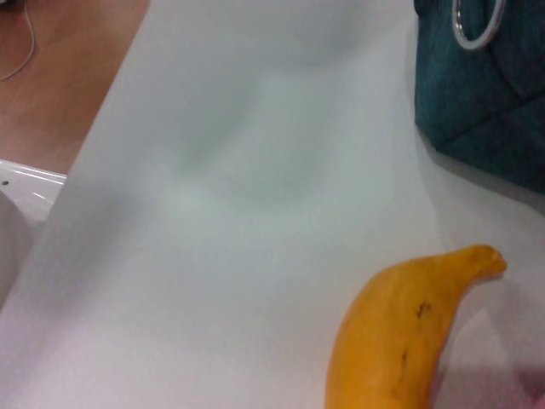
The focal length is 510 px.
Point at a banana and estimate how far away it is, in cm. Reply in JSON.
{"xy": [400, 341], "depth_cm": 20.0}
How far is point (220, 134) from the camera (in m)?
0.283
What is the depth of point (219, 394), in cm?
22.3
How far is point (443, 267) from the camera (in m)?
0.223
